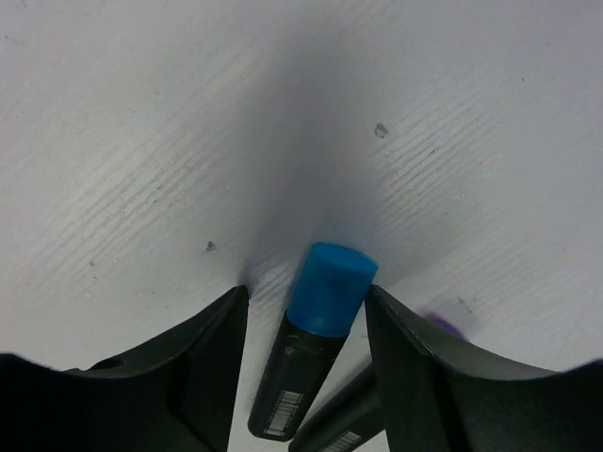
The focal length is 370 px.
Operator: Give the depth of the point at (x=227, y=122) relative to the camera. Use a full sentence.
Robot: The distance from the camera to the point at (x=227, y=122) comes out to 12.4 cm.
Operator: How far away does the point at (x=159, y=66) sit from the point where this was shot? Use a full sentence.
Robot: Seen from the camera, the point at (x=159, y=66) lies at a depth of 11.6 cm.
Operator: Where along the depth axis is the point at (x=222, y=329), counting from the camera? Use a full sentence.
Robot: In this image, the depth of the point at (x=222, y=329) is roughly 10.9 cm.
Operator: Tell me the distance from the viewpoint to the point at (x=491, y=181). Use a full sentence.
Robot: The estimated depth of the point at (x=491, y=181) from the camera is 13.5 cm.
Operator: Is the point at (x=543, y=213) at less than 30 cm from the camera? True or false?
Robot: True.
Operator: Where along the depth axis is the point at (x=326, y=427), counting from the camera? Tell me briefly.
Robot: The depth of the point at (x=326, y=427) is 17.6 cm.
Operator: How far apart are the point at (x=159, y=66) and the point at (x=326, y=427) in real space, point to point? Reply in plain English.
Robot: Straight-line distance, the point at (x=159, y=66) to the point at (x=326, y=427): 16.7 cm.
